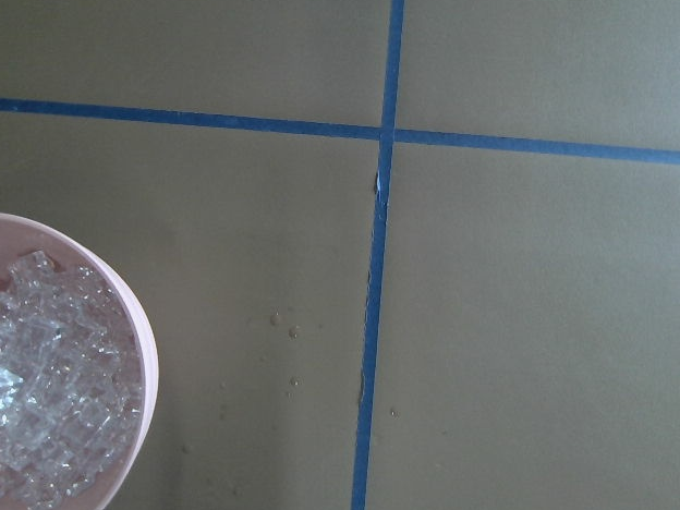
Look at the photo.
How much farther the spot at pixel (x=4, y=147) is than the spot at pixel (x=84, y=487) from the camera: 62 mm.
From the lens, the spot at pixel (x=490, y=62) is about 391 mm away.
Measured from the camera, the spot at pixel (x=500, y=440) is 376 mm away.
From the lens, the spot at pixel (x=672, y=470) is about 374 mm away.
